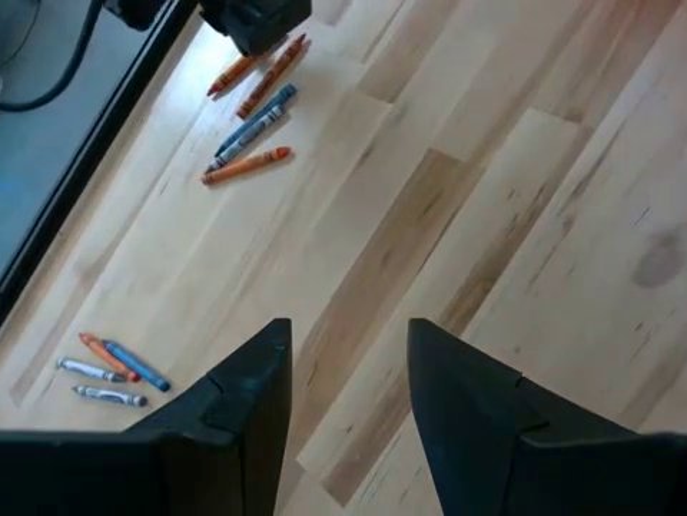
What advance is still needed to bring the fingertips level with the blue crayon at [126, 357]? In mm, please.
About 250 mm, forward only.
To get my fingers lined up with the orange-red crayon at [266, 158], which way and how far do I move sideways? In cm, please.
That's 4.9 cm to the left.
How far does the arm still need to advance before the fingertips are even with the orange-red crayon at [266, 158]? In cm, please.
Approx. 29.3 cm.
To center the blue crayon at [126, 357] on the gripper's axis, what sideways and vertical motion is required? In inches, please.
The gripper should go 6.7 in to the left and 6.3 in down.
